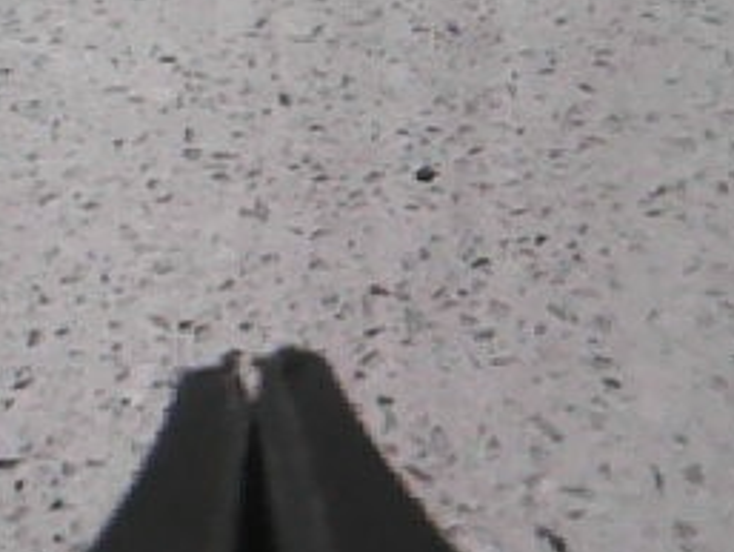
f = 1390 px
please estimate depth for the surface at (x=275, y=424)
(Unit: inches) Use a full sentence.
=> The surface at (x=275, y=424) is at a depth of 4.0 in.
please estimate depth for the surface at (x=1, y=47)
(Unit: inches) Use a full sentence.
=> The z-distance from the camera to the surface at (x=1, y=47) is 9.0 in.
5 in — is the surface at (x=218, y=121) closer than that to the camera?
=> nope
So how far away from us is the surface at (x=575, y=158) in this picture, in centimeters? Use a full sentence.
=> Looking through the camera, the surface at (x=575, y=158) is about 21.1 cm away.
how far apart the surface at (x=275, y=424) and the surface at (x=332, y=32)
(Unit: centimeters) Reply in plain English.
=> Straight-line distance, the surface at (x=275, y=424) to the surface at (x=332, y=32): 14.0 cm.
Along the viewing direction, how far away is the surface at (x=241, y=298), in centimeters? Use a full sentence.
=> From the lens, the surface at (x=241, y=298) is about 18.9 cm away.
